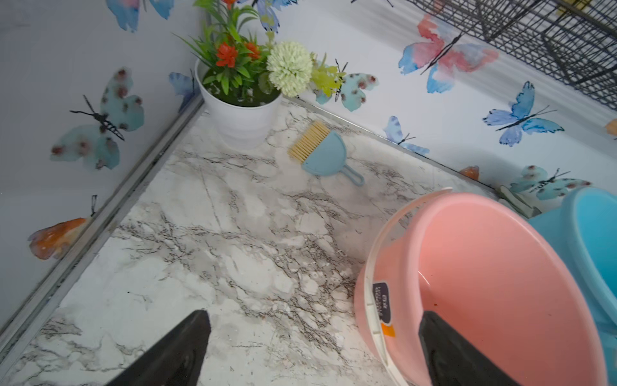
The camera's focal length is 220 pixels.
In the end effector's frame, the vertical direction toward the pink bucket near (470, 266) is down.
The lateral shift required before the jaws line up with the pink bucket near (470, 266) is 23 centimeters to the right.
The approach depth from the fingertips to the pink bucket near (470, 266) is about 18 centimeters.
